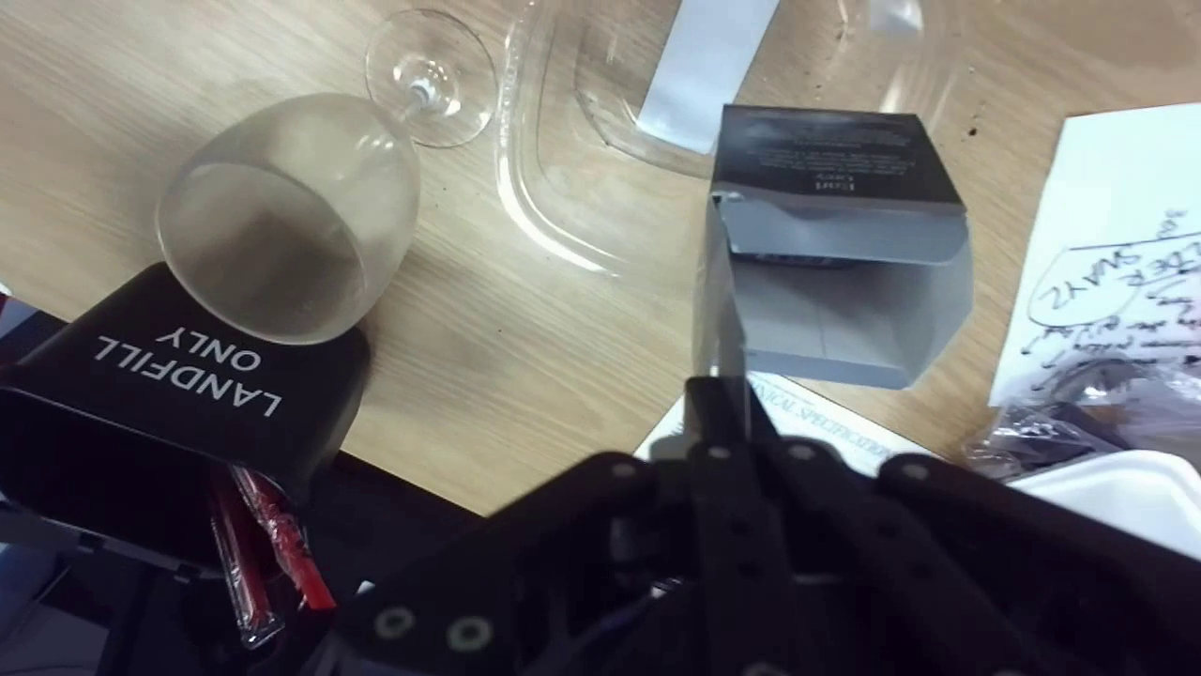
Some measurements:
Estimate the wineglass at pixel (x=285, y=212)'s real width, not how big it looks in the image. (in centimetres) The true width of the wineglass at pixel (x=285, y=212) is 7.0 centimetres.
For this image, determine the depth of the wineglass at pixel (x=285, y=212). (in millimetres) The wineglass at pixel (x=285, y=212) has a depth from the camera of 276 millimetres.
